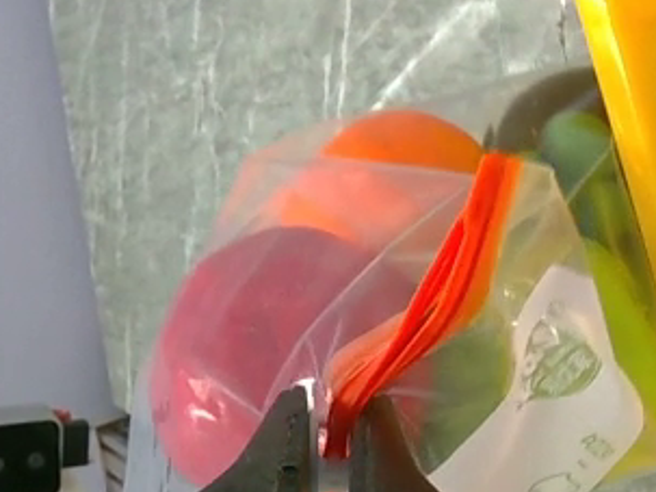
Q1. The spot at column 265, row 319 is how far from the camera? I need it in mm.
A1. roughly 202 mm

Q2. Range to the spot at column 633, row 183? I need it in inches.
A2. roughly 9.7 in

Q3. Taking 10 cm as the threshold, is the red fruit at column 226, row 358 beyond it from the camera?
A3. yes

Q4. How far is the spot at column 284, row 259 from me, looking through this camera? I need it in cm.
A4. roughly 20.7 cm

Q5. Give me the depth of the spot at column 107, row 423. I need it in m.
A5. roughly 0.803 m

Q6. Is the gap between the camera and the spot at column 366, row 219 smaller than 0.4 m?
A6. yes

